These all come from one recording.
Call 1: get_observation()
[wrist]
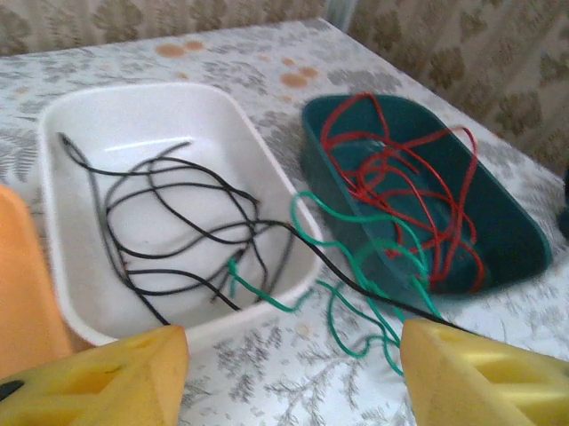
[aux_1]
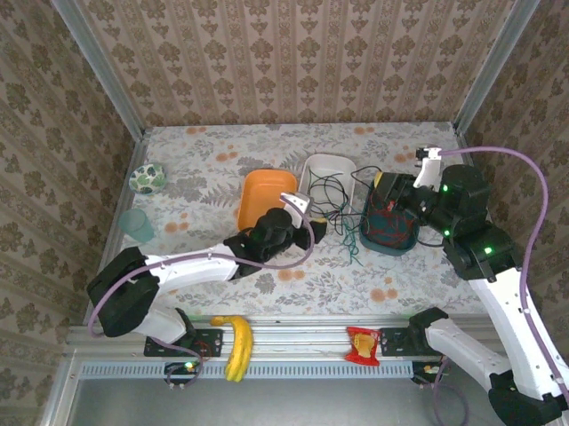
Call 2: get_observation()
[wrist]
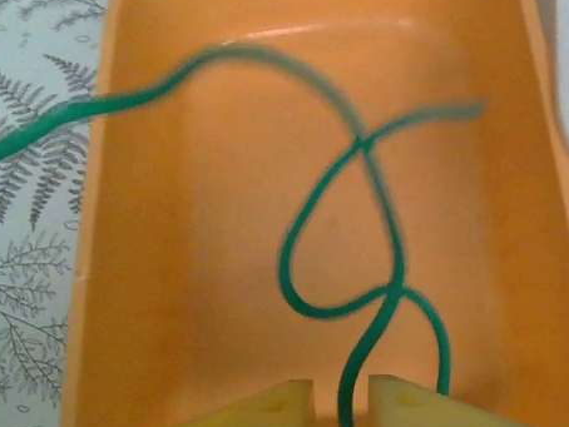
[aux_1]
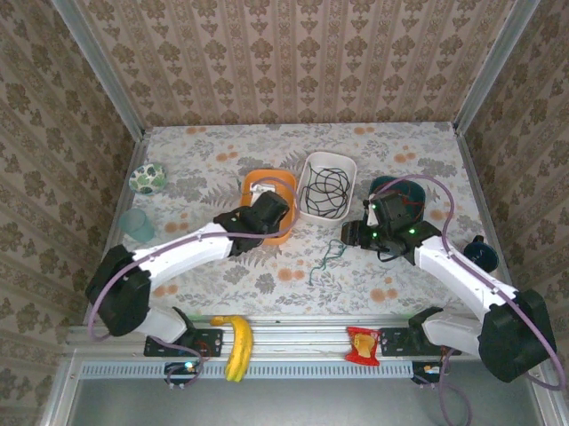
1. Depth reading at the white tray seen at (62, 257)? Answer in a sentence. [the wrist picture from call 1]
I'd say 19.8 cm.
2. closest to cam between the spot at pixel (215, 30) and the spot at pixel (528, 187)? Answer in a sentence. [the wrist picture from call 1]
Pretty sure it's the spot at pixel (528, 187).
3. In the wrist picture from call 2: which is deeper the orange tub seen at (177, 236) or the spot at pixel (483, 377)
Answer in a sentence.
The orange tub seen at (177, 236) is more distant.
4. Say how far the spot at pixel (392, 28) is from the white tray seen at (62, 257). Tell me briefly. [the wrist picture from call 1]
66.2 cm or so.
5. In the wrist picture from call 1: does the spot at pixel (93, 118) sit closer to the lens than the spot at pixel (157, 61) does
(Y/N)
Y
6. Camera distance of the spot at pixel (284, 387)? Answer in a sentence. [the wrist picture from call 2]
The spot at pixel (284, 387) sits about 8.6 cm away.
